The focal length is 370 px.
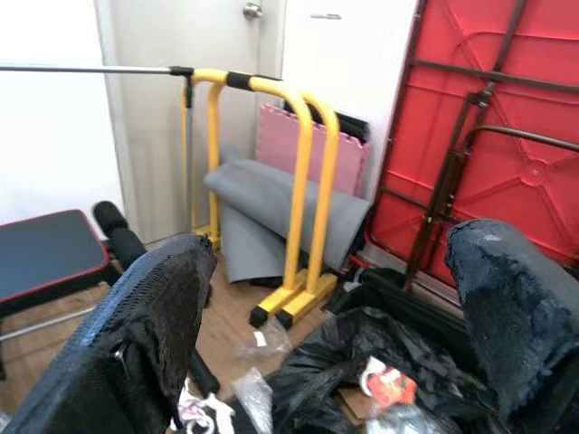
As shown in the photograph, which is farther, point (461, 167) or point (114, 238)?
point (461, 167)

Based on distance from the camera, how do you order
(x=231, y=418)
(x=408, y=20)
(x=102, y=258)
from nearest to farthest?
(x=102, y=258), (x=231, y=418), (x=408, y=20)

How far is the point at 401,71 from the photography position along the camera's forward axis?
1.13 m

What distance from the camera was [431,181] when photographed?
116.7 centimetres

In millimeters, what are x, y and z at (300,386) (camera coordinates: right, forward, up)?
(25, 837, -393)

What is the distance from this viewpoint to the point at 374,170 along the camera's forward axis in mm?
1371

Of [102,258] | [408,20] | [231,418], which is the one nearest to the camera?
[102,258]

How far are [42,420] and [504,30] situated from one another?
1144 millimetres

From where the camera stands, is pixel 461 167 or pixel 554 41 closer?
pixel 554 41

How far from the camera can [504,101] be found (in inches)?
37.89

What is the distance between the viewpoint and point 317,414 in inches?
32.15

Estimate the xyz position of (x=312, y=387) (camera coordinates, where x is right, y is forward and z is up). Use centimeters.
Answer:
(5.1, 83.0, -39.2)

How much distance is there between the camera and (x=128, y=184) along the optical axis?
4.421 ft

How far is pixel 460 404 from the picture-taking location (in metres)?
0.82

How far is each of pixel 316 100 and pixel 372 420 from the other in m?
0.84

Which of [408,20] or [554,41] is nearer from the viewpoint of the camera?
[554,41]

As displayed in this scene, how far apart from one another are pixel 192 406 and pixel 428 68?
114.8 cm

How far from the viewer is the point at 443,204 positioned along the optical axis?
1.12m

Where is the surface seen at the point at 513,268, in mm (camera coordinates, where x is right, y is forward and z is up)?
(44, 73, -11)

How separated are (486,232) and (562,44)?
3.423ft

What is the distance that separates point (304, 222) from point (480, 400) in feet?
2.29

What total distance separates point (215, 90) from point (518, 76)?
3.038ft

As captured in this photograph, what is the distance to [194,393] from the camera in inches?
39.51
